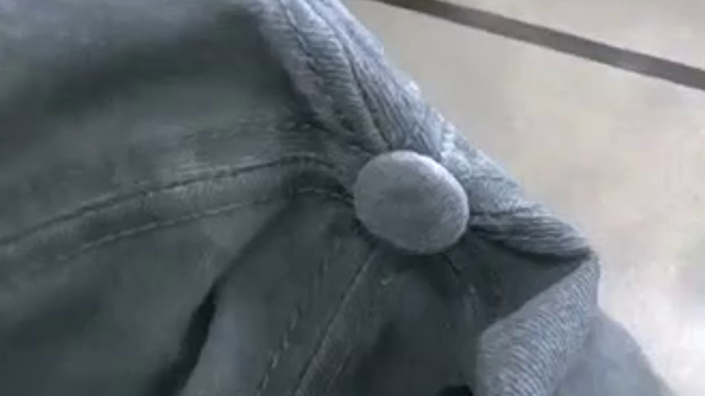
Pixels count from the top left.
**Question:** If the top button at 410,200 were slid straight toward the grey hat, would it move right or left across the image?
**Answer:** left

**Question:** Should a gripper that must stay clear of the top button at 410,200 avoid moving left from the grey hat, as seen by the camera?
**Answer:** no

